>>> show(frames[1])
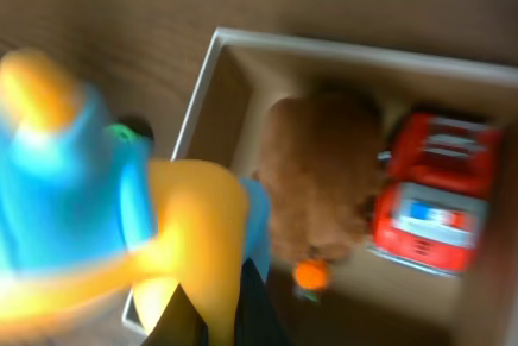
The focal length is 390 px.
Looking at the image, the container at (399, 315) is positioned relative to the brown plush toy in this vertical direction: down.
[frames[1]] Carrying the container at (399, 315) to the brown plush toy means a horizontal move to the left in the frame.
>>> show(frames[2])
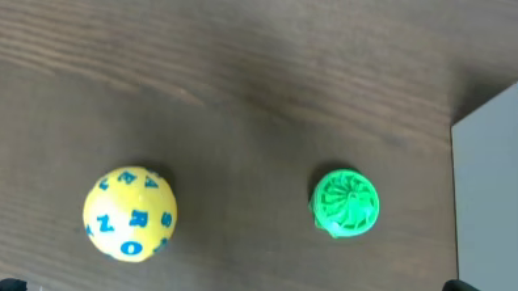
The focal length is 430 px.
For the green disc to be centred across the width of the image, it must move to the left.
